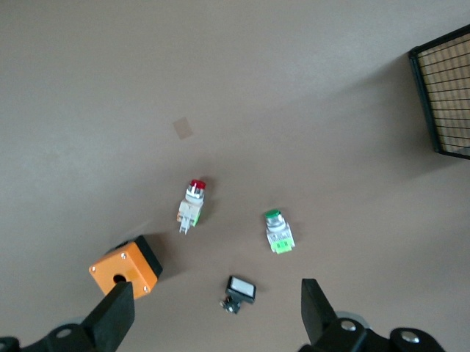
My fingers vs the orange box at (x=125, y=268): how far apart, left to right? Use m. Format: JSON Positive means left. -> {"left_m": 0.161}
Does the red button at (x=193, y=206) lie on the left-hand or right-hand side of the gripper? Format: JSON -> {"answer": "left"}
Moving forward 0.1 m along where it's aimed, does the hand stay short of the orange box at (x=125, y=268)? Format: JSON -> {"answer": true}
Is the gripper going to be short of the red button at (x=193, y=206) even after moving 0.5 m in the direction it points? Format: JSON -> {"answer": false}
